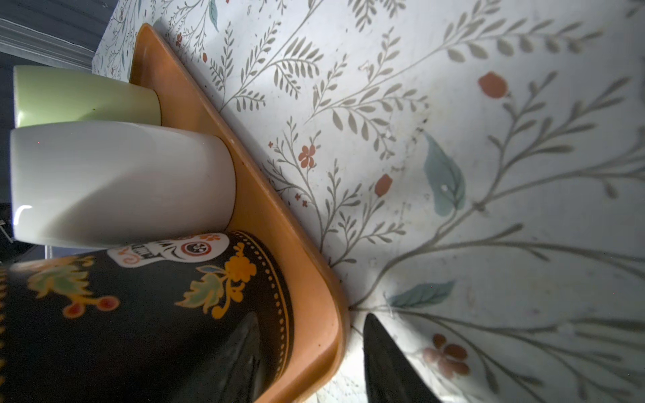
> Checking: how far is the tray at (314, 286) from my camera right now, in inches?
5 in
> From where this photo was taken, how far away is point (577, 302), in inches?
3 in
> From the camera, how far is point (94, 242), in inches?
5 in
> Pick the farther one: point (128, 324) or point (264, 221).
point (264, 221)
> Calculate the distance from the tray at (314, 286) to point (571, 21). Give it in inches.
5 in
